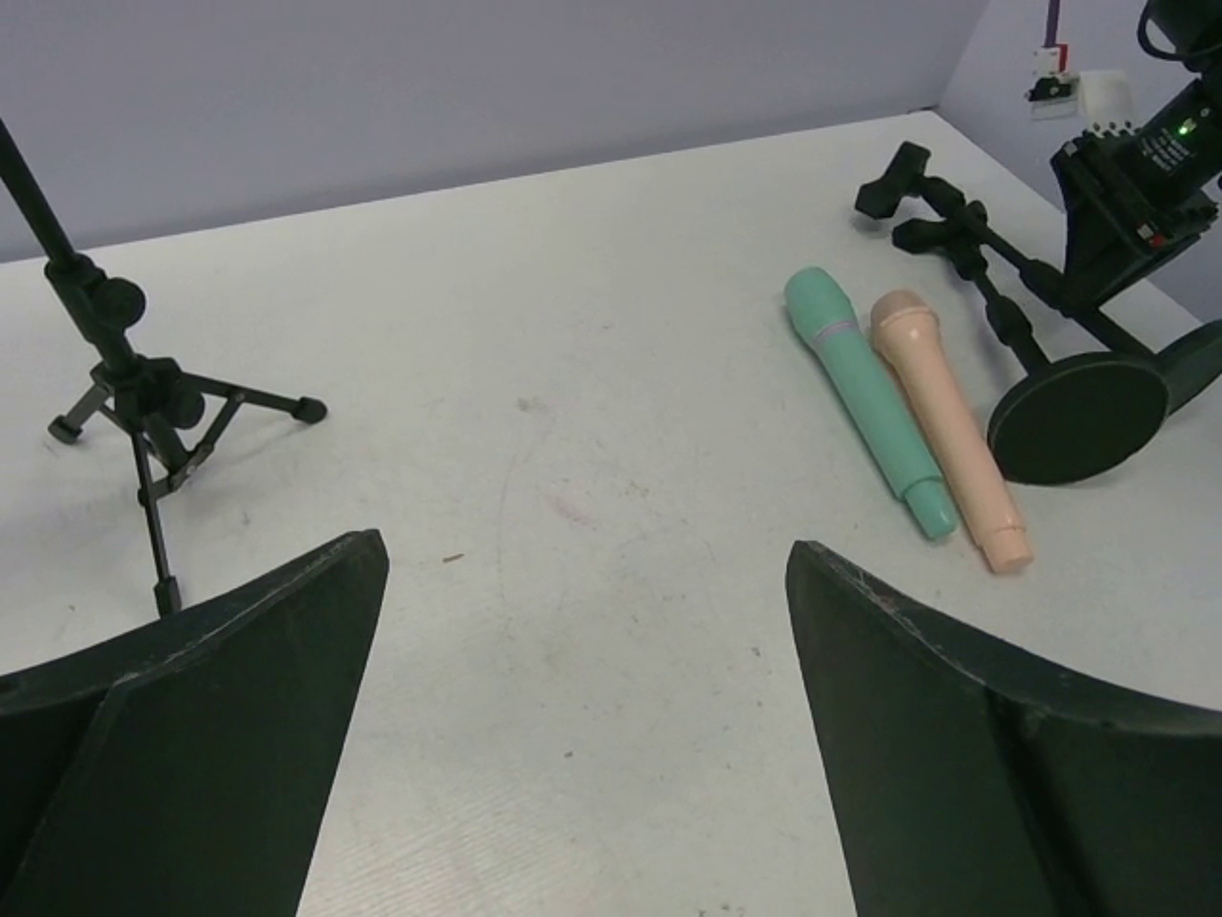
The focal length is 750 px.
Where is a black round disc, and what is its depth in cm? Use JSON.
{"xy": [1079, 415], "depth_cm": 48.9}
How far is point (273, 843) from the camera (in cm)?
10.4
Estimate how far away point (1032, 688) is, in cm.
7.6
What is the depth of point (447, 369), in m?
0.533
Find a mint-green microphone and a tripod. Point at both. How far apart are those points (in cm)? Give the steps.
Mint-green microphone: pixel (821, 310), depth ≈ 57.0 cm
Tripod: pixel (149, 400), depth ≈ 37.7 cm
Gap in the image plane ≈ 40.4 cm
Depth gap = 57.0 − 37.7 = 19.3 cm
Total distance = √(gap in the image plane² + depth gap²) = √(40.4² + 19.3²) = 44.8 cm
